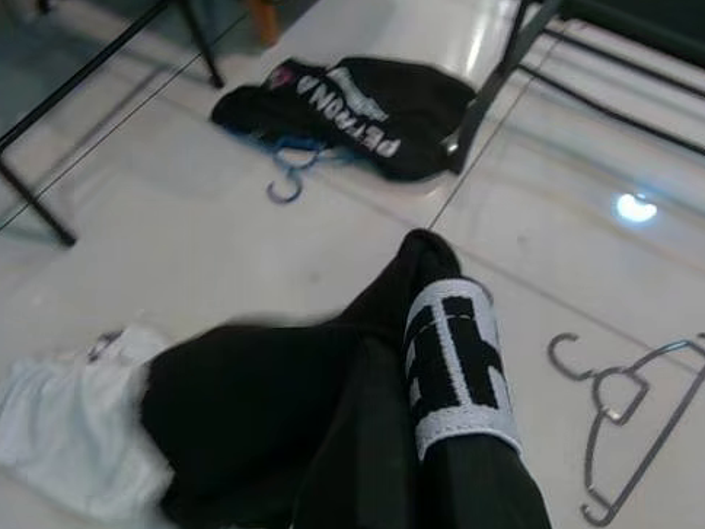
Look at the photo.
Quick one: depth of the crumpled white cloth near (70, 429)?
Approximately 0.772 m
Between the crumpled white cloth near (70, 429) and the spot at (427, 429), what's the distance?
Approximately 0.819 m
Less than 0.47 m between the lens and the spot at (28, 286)? Write 1 for yes and 0 for no.
0
Estimate the distance that separates the spot at (622, 179) and the spot at (571, 344).
Approximately 0.338 m
please estimate depth for the spot at (427, 429)
Approximately 0.075 m
